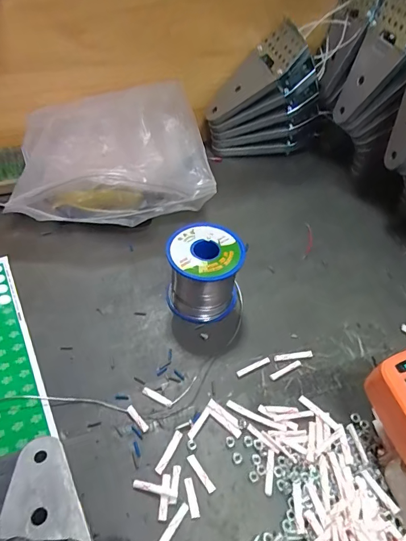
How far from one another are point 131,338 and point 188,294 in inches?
2.47

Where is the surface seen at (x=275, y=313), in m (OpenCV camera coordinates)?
(0.068, 0.040, 0.370)

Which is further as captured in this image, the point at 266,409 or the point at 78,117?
the point at 78,117

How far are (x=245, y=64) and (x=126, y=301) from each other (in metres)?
0.341

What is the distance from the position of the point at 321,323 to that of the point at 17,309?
27.8 cm

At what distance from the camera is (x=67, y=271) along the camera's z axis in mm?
389

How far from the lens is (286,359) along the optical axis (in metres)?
0.336

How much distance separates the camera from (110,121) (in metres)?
0.416

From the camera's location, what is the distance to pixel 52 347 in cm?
32.8

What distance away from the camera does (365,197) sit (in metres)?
0.502

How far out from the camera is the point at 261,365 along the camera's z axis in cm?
33.1

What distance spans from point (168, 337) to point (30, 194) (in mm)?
198

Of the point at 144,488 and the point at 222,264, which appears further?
the point at 222,264

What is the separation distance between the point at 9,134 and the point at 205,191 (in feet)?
0.844

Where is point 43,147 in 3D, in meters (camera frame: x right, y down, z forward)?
(-0.164, -0.127, 0.403)

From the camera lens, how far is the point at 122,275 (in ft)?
1.264

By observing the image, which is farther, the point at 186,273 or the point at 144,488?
the point at 186,273

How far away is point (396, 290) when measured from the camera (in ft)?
1.307

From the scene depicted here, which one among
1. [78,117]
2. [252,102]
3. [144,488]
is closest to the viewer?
[144,488]

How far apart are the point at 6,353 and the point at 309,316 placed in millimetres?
268

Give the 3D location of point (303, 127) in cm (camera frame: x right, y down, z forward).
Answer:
(13.5, -19.3, 52.7)

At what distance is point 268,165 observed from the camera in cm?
54.3

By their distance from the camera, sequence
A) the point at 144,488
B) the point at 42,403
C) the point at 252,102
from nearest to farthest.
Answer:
the point at 144,488 < the point at 42,403 < the point at 252,102
